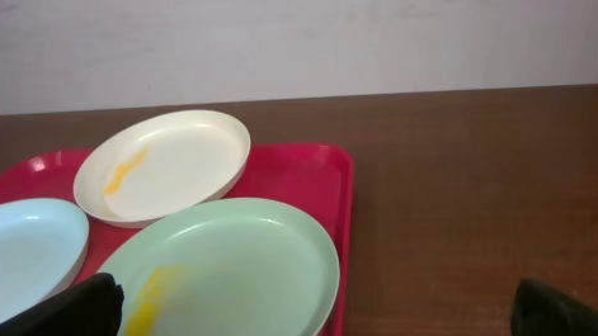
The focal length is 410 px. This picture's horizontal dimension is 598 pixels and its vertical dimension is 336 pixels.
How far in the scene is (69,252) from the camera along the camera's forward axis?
0.378 metres

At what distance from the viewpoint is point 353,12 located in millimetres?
554

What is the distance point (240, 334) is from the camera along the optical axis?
28.8 cm

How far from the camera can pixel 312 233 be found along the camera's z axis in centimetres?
34.4

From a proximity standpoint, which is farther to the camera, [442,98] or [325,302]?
[442,98]

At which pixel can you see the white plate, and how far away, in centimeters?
(165,166), 47.3 centimeters

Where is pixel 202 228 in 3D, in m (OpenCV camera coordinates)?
(-0.087, 0.055, 0.380)

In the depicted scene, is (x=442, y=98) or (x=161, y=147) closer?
(x=161, y=147)

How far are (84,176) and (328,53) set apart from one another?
35.3cm

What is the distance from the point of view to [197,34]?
600 millimetres

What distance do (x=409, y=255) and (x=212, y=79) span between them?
43.0cm

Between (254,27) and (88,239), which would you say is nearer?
(88,239)

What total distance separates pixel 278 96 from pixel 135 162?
24.5cm

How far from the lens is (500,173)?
41.3cm

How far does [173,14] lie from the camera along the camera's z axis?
0.588 meters

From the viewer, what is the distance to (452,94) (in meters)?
0.585

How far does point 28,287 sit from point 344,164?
301 millimetres

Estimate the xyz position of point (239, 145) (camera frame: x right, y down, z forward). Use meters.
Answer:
(-0.067, -0.026, 0.470)
